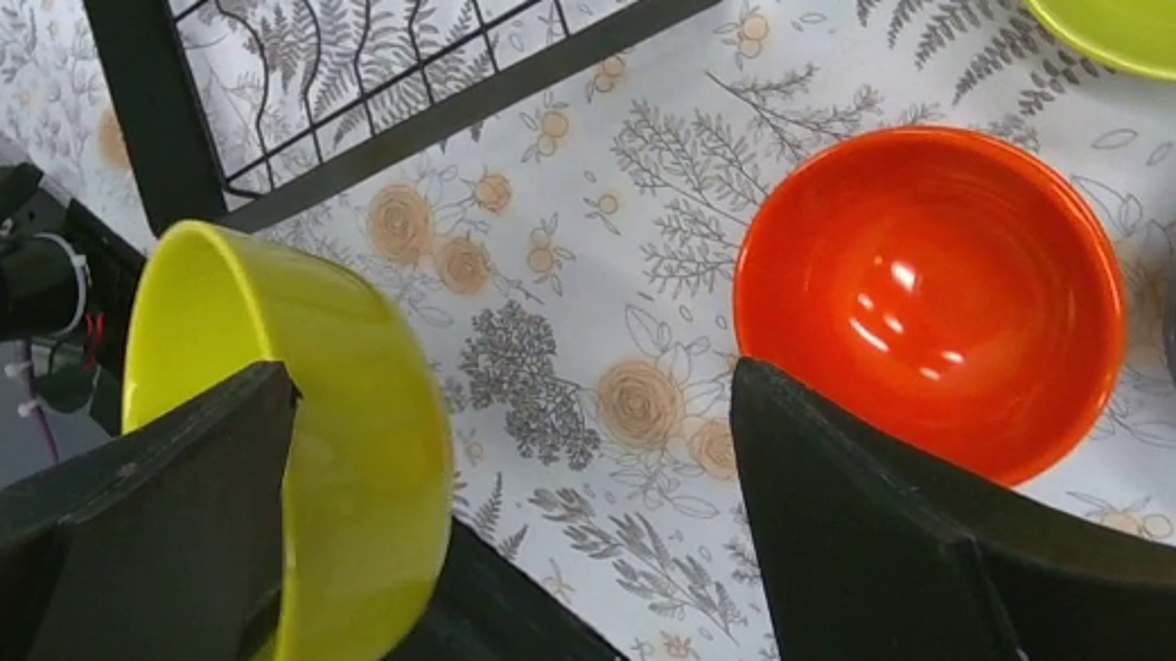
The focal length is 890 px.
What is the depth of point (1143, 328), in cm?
29.3
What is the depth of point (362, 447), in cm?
16.7
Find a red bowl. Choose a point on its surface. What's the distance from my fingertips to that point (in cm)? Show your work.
Where the fingertips would meet: pixel (509, 379), depth: about 14.9 cm
Red bowl: pixel (931, 278), depth: about 29.8 cm
Forward = object depth - fingertip depth = 29.8 - 14.9 = 14.9 cm
Right of the fingertips: about 14.1 cm
Down from the fingertips: about -1.5 cm
Straight-line distance = sqrt(forward^2 + right^2 + down^2) = sqrt(14.9^2 + 14.1^2 + (-1.5)^2) = 20.6 cm
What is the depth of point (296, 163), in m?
0.47
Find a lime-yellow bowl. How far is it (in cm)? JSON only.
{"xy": [369, 391], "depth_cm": 17.3}
